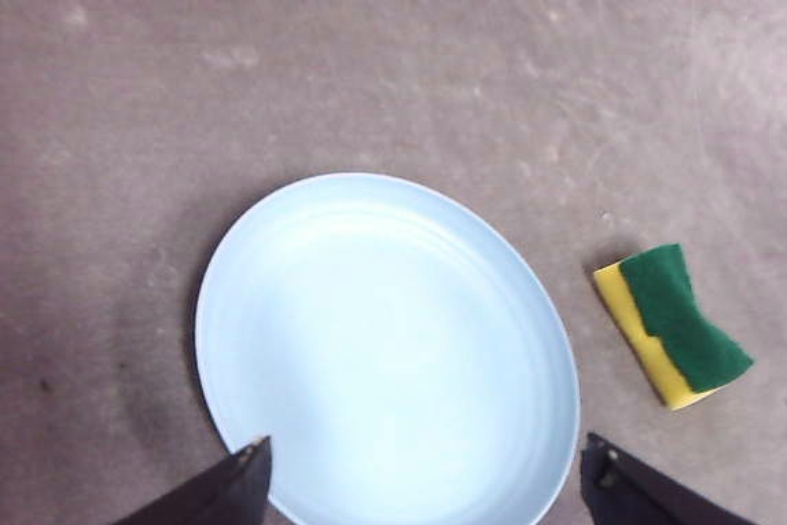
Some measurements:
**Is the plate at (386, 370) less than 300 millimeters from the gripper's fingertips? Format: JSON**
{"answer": true}

